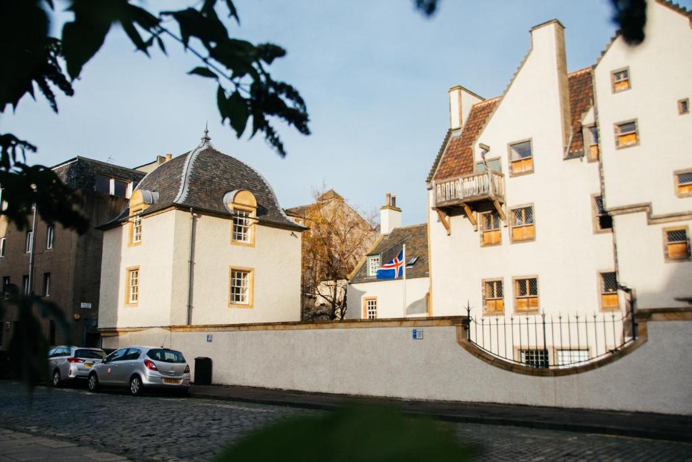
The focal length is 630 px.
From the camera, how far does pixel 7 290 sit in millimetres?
1844

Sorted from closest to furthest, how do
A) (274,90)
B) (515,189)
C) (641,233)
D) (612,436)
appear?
(274,90)
(612,436)
(641,233)
(515,189)

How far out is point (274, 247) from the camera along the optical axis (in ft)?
114

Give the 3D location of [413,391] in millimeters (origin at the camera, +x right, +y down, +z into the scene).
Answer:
(1941, 4577, 18047)

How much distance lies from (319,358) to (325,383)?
0.86 metres

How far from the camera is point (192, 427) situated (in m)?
12.9

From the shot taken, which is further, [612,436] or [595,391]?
[595,391]

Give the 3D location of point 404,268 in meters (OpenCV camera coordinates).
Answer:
(3.34, 2.12, 36.06)

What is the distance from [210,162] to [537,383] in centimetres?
2379

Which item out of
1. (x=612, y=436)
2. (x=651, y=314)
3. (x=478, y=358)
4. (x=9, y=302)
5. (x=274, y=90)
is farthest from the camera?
(x=478, y=358)

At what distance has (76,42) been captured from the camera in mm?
1384

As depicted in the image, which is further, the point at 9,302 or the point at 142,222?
the point at 142,222

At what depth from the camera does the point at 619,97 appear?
26.0 metres

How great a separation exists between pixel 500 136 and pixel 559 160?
3.47 metres

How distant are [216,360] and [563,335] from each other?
14567 mm

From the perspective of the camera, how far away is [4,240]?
147 feet

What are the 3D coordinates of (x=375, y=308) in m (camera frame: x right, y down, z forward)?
(2.14, 5.66, 46.00)

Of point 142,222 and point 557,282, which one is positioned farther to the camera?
point 142,222

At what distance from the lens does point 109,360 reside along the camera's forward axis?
23.2 meters

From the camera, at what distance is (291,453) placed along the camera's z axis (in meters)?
0.75

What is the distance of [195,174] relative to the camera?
33.2 metres

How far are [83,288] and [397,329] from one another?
24248 millimetres

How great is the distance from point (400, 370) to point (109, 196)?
25993 mm
